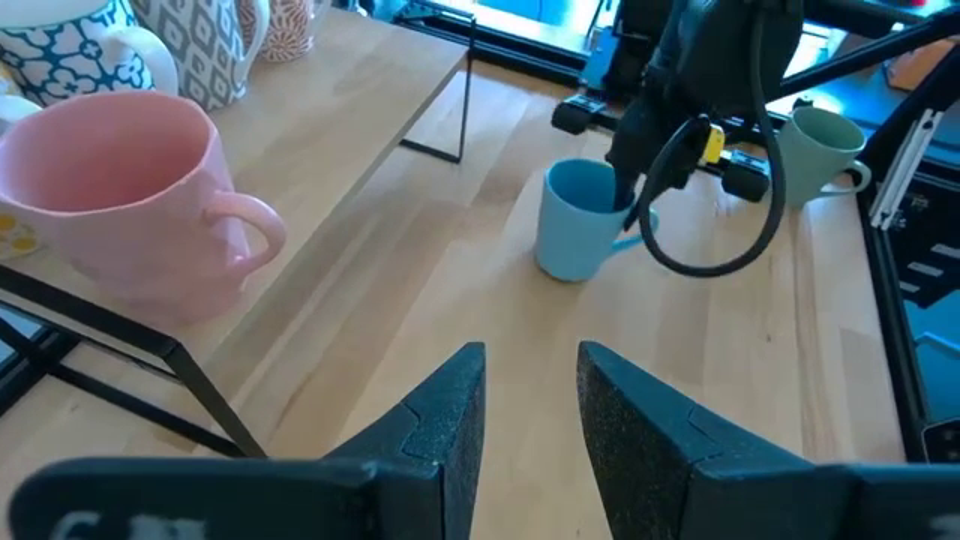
In a horizontally flipped print of this photo, which half, left or right, should you tell a friend to check for the yellow-dotted mug at x=18, y=239? Right.
To close the gap between the blue mug at x=581, y=224 and the pink mug at x=117, y=185 by moving only the pink mug at x=117, y=185, which way should the arm slide it in the image, right or left? Right.
With the photo rotated by two full turns, is the yellow-dotted mug at x=18, y=239 to the left or right of the blue mug at x=581, y=224? Left.
With view-space z negative in front of the camera, would the yellow-dotted mug at x=18, y=239 or the blue mug at x=581, y=224 have a z of smaller magnitude? Answer the blue mug at x=581, y=224 or the yellow-dotted mug at x=18, y=239. The yellow-dotted mug.
